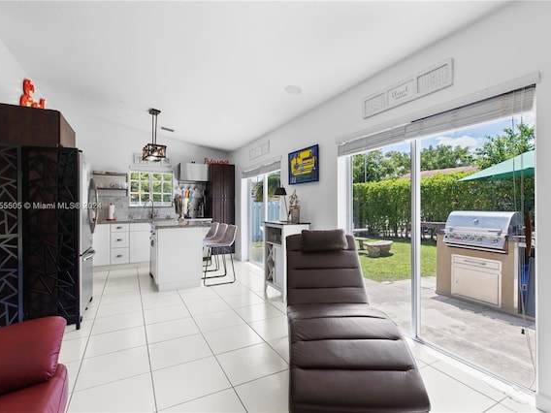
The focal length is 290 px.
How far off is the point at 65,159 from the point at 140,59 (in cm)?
130

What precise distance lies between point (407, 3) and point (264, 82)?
1743 millimetres

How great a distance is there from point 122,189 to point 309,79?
494 cm

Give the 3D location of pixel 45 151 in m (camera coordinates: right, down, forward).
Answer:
(-2.19, -0.52, 2.83)

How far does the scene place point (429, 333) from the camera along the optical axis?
2511mm

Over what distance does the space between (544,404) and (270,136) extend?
179 inches

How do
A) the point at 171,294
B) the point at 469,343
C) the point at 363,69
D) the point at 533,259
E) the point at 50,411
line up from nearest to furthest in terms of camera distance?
the point at 50,411 → the point at 533,259 → the point at 469,343 → the point at 363,69 → the point at 171,294

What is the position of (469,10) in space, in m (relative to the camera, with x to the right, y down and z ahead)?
(1.31, -1.32, 1.86)

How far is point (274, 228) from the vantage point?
13.8 feet

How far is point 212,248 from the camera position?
6.51 meters

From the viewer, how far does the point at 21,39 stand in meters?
2.97

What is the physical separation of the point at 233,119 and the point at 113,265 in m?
3.75

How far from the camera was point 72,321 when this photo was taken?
9.84ft

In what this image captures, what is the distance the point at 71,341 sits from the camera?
2.70 meters

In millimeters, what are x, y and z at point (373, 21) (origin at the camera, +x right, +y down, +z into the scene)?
(731, -1365, 2084)

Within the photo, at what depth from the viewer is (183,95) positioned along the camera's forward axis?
4.01 metres

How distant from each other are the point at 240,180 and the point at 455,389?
5408 millimetres

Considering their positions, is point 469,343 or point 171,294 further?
point 171,294

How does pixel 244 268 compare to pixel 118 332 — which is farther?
pixel 244 268

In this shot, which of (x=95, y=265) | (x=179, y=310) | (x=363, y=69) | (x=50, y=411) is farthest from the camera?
(x=95, y=265)

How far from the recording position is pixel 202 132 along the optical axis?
5.78 metres

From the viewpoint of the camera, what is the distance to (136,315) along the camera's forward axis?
3303 mm
